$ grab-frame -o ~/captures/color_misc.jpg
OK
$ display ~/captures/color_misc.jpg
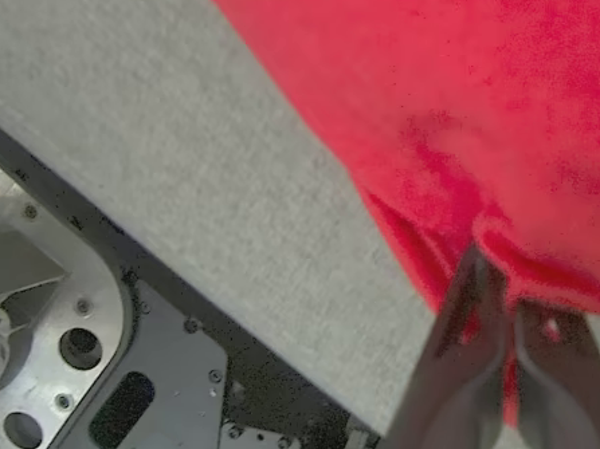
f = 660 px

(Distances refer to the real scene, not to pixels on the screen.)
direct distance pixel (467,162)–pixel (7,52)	4.9 in.
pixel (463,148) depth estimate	4.6 in.
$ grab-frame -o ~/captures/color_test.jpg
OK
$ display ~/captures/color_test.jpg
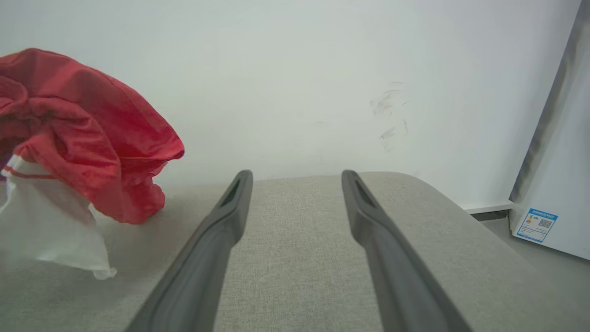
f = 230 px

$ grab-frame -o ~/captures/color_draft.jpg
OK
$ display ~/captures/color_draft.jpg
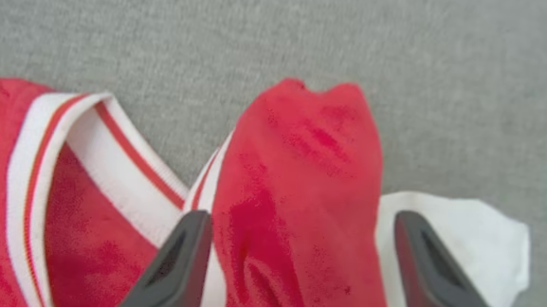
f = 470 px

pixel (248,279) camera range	4.7 in.
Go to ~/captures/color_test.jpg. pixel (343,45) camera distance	21.7 in.
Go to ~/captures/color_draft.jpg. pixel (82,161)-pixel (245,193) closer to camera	Pixel (245,193).
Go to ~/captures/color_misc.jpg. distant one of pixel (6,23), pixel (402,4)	Pixel (6,23).
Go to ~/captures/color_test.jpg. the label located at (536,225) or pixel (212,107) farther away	The label located at (536,225).
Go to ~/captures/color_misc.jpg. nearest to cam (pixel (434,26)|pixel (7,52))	Pixel (434,26).
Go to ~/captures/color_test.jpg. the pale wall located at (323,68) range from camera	22.3 in.
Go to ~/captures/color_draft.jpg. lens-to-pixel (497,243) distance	5.9 in.
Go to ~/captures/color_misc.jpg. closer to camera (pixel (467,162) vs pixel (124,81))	Pixel (467,162).
